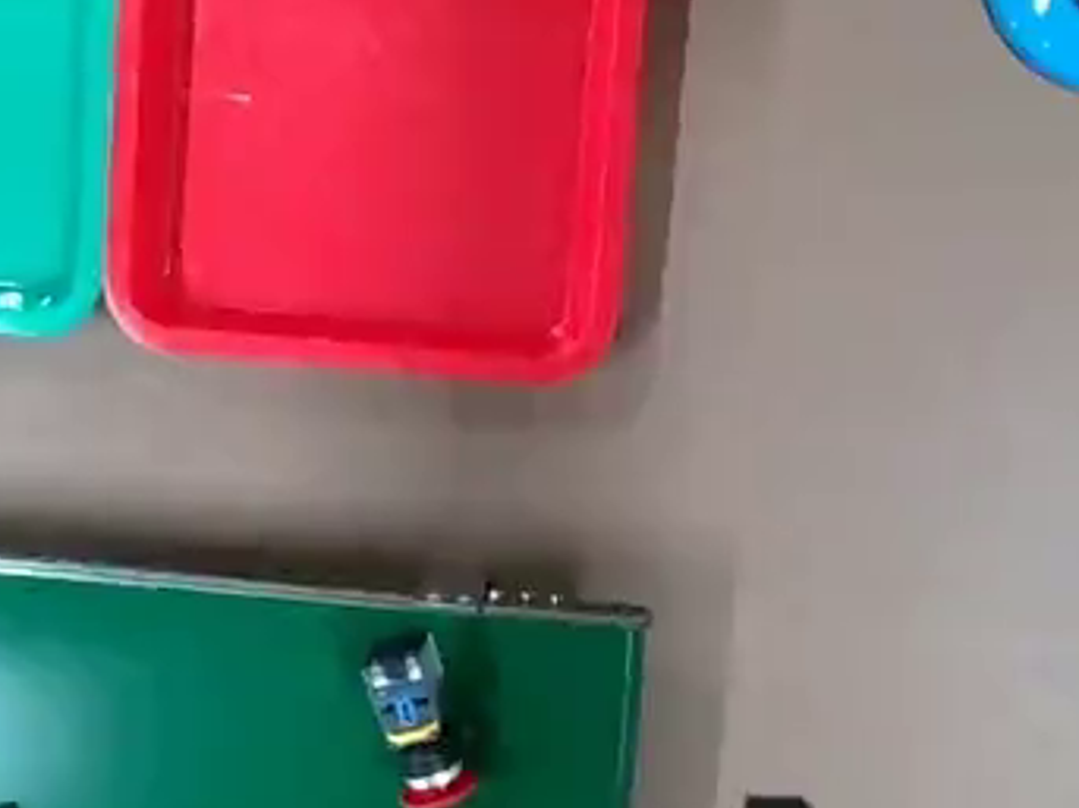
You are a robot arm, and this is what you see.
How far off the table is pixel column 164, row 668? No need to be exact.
Around 68 millimeters.
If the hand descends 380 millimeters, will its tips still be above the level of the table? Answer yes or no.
Yes.
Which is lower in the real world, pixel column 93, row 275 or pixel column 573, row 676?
Pixel column 93, row 275.
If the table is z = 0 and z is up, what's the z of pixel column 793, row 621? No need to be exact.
Around 0 millimeters.
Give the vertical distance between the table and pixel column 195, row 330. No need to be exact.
Around 29 millimeters.
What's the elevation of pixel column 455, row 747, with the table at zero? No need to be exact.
Around 78 millimeters.
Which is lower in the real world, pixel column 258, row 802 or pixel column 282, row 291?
Pixel column 282, row 291.
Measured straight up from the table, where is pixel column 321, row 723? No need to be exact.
Around 68 millimeters.
